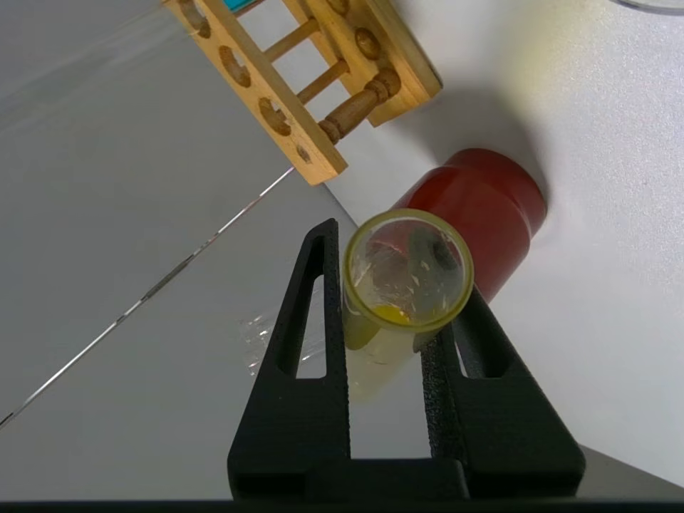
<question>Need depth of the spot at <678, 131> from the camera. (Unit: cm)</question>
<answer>approx. 18.7 centimetres</answer>
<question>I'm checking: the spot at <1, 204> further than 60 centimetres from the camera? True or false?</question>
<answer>false</answer>
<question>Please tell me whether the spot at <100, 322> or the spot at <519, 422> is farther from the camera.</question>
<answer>the spot at <100, 322></answer>
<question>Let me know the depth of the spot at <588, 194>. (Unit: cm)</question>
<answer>approx. 24.4 centimetres</answer>
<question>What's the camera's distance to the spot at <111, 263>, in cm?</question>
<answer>approx. 38.9 centimetres</answer>
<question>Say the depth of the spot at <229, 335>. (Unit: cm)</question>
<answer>approx. 43.4 centimetres</answer>
